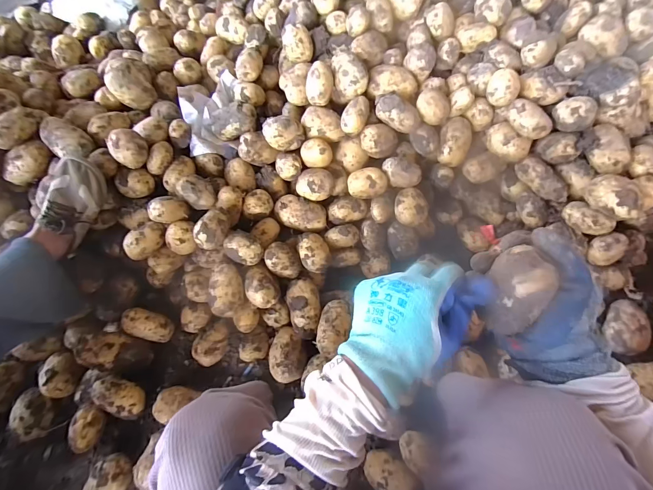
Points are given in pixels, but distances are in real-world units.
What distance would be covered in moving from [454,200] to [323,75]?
43.9 centimetres

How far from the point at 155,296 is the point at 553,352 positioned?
0.819 meters

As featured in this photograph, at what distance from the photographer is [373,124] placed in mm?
772

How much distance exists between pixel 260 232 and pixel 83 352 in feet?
1.434

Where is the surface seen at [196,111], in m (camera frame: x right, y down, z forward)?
(-0.315, -0.323, 0.820)

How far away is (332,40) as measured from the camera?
2.860 feet

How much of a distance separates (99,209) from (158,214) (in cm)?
17.9

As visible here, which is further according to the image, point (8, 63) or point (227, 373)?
point (8, 63)

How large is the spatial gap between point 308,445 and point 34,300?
71.6 centimetres

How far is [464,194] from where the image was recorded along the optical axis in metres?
0.853

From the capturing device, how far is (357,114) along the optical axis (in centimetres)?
75.5

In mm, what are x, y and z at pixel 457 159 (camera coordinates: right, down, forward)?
(313, -204, 809)

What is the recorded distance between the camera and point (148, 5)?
1.270 m

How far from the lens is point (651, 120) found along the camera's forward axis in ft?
2.590

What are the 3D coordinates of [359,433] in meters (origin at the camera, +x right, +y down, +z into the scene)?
(0.026, 0.145, 0.260)

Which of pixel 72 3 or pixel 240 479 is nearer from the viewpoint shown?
pixel 240 479

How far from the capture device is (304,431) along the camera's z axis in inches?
10.20

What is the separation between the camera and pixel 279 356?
2.423 ft

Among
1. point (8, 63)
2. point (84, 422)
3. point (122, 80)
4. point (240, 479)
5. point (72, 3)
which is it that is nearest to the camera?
point (240, 479)

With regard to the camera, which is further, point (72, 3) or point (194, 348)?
point (72, 3)

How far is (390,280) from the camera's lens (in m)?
0.297

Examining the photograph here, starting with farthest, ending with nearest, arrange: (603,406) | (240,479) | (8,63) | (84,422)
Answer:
1. (8,63)
2. (84,422)
3. (603,406)
4. (240,479)

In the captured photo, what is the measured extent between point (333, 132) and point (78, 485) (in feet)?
3.067
